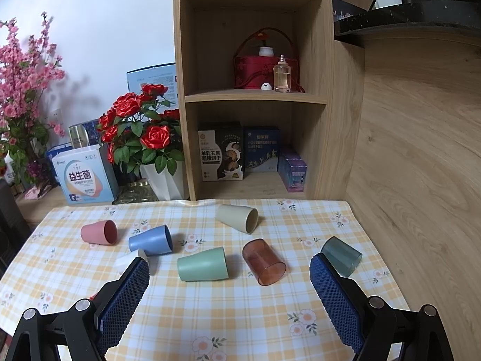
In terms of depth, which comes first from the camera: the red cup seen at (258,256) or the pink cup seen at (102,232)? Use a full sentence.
Depth-wise, of the red cup seen at (258,256) and the pink cup seen at (102,232), the nearer is the red cup.
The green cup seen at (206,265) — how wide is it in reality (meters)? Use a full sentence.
The estimated width of the green cup seen at (206,265) is 0.060 m.
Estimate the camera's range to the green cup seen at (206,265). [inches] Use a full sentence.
From the lens, the green cup seen at (206,265) is about 17.0 in away.
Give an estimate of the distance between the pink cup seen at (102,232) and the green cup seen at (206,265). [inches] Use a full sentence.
The distance from the pink cup seen at (102,232) to the green cup seen at (206,265) is 12.4 in.
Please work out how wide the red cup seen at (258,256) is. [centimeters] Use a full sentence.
The real-world width of the red cup seen at (258,256) is close to 6.2 cm.
